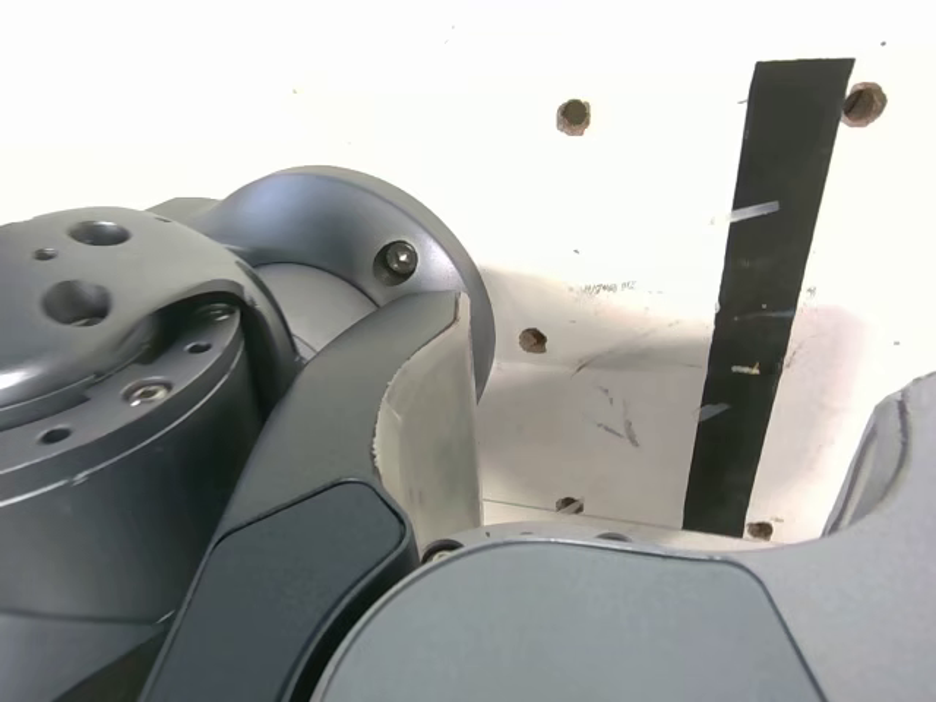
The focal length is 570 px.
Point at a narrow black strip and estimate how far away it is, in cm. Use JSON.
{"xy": [794, 98], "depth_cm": 13.1}
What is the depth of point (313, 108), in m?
0.162
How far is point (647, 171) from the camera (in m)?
0.147
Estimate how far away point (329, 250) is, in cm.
16.2
